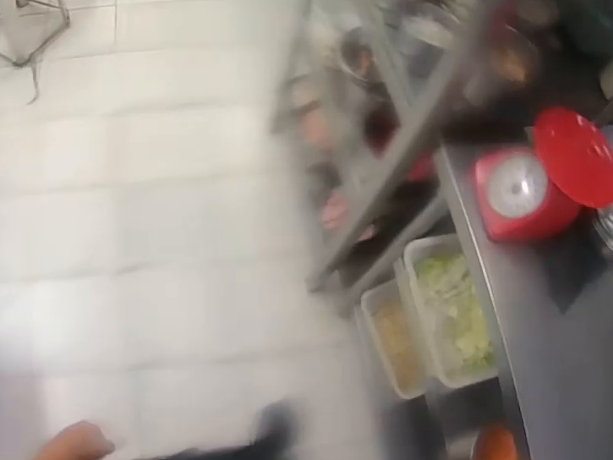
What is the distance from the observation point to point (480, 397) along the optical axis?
36.92 inches

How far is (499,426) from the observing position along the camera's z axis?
939mm

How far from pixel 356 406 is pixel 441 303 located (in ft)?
1.656

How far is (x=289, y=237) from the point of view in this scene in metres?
1.648

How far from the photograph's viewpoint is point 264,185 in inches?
70.13

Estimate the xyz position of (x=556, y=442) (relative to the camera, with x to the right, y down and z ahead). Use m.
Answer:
(0.375, 0.312, 0.660)

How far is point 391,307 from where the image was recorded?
54.33 inches

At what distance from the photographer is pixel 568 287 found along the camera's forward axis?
30.82 inches

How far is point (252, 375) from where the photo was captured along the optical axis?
141.6 centimetres

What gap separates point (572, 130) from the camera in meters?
0.705

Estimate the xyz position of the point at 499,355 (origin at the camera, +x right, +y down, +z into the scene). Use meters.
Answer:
(0.290, 0.187, 0.724)

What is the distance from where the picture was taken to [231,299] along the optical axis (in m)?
1.494

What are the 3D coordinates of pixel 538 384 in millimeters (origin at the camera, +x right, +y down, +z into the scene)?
(352, 231, 703)

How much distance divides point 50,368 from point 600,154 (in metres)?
1.381
